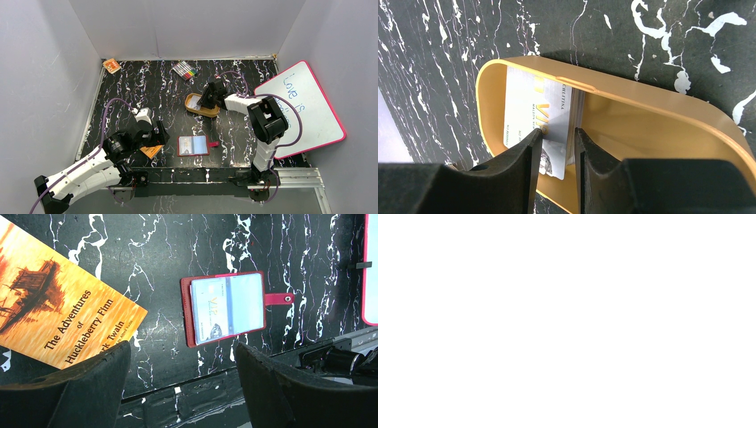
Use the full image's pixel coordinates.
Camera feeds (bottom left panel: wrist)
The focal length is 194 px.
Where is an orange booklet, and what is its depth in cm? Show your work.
Location: (58, 303)
Edges: (17, 351), (74, 264)
Size in the image = sqrt((74 - 17)**2 + (351 - 264)**2) = 104 px
Real size ~ 10.4 cm
Distance = focal length * real size / size in the image = 194 * 10.4 / 104 = 19.4 cm
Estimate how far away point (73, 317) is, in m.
0.21
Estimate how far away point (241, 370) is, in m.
0.13
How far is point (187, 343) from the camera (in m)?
0.29
